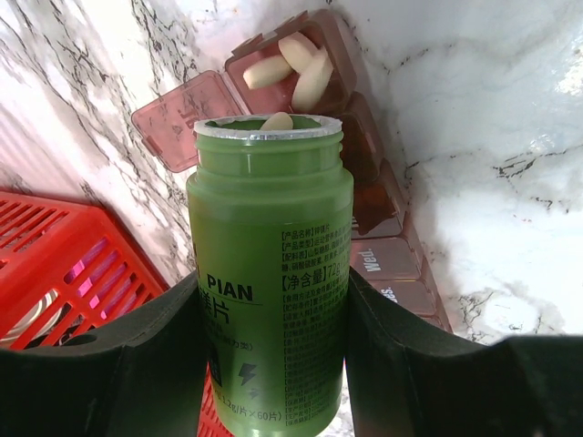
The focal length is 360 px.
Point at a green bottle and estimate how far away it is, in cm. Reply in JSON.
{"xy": [270, 191], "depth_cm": 8.6}
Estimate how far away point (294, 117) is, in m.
0.11
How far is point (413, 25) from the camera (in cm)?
10.9
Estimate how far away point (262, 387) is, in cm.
10.8
